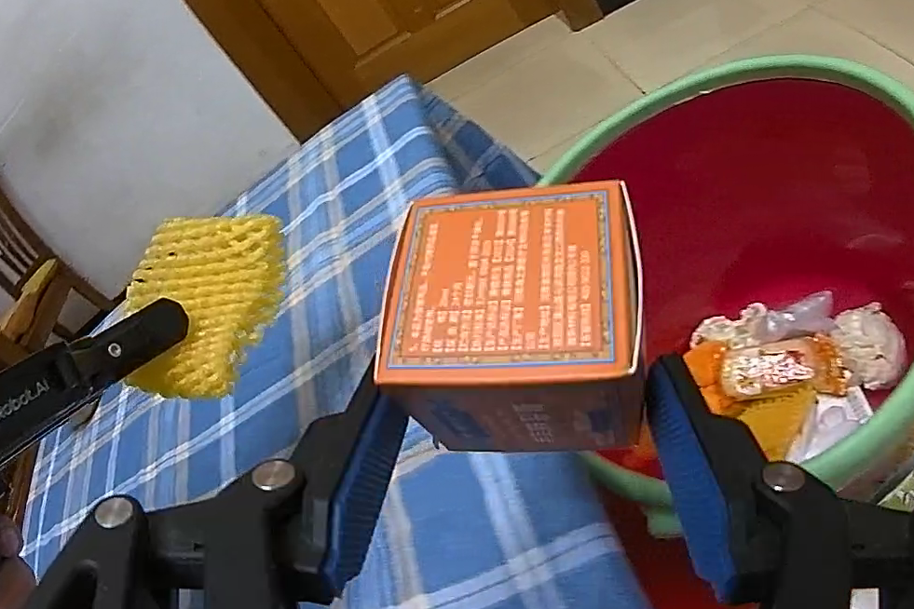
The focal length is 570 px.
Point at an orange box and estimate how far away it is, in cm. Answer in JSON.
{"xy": [511, 330], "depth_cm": 9.8}
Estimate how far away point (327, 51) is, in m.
1.721
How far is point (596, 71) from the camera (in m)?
1.448
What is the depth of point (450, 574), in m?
0.176
